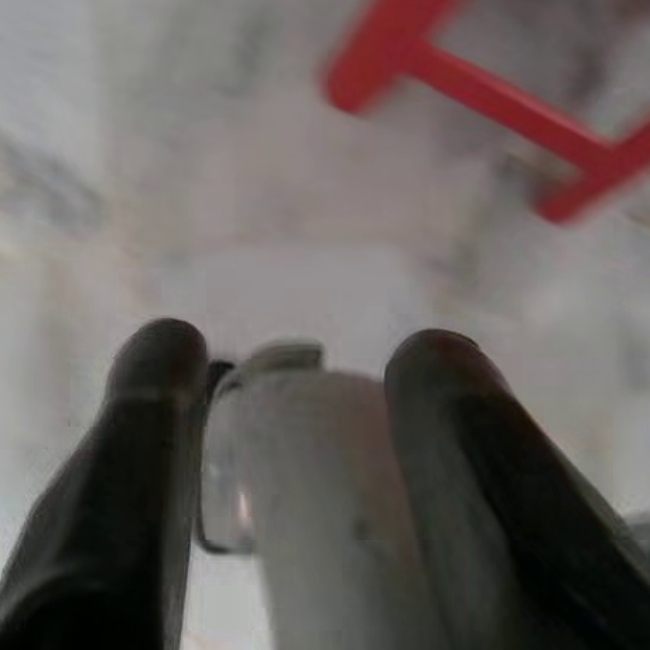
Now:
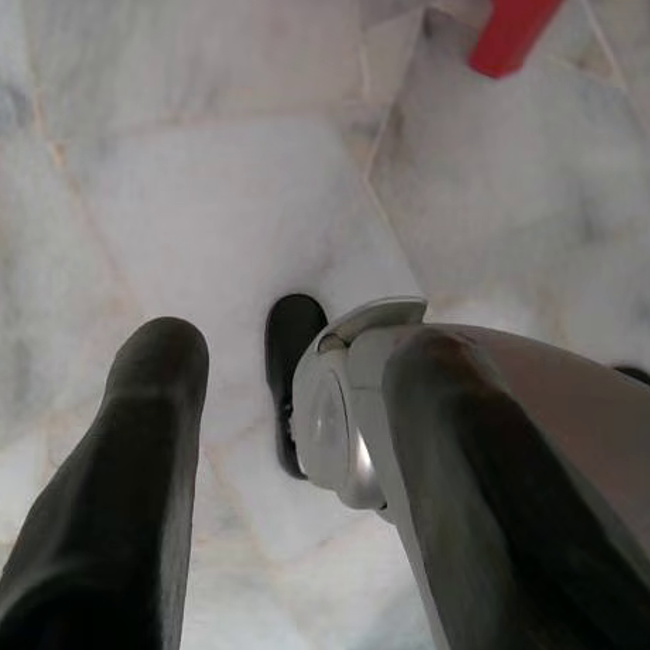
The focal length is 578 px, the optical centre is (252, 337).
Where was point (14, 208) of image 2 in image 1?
[77, 310]
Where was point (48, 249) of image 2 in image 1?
[108, 356]
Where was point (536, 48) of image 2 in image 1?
[598, 201]
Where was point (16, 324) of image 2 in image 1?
[67, 430]
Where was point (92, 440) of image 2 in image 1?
on the gripper
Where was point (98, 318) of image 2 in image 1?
hidden
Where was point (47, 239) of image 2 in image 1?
[108, 345]
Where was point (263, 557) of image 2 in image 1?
out of view
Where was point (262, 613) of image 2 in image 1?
out of view
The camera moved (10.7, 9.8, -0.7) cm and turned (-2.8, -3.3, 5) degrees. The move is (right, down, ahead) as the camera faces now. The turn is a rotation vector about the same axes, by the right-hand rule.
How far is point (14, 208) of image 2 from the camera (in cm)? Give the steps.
Match in image 1: (77, 310)
Lens distortion: small
With the camera's turn undone = (77, 310) rotated by (2.8, 3.3, -5) degrees = (109, 296)
Disparity in x = 109 - 14 = 95 px
Pixels from centre = 109 - 252 = -143 px
Depth = (focal length * move right - pixels from centre * move ahead) / disparity = (578 * 10.7 - (-143) * (-0.7)) / 95 = (6184.6 - 100.1) / 95 = 6084.5 / 95 = 64.0 cm
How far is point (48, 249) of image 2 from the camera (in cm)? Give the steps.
Match in image 1: (108, 356)
Lens distortion: small
With the camera's turn undone = (108, 356) rotated by (2.8, 3.3, -5) degrees = (144, 339)
Disparity in x = 144 - 48 = 96 px
Pixels from centre = 144 - 252 = -108 px
Depth = (focal length * move right - pixels from centre * move ahead) / disparity = (578 * 10.7 - (-108) * (-0.7)) / 96 = (6184.6 - 75.6) / 96 = 6109 / 96 = 63.6 cm
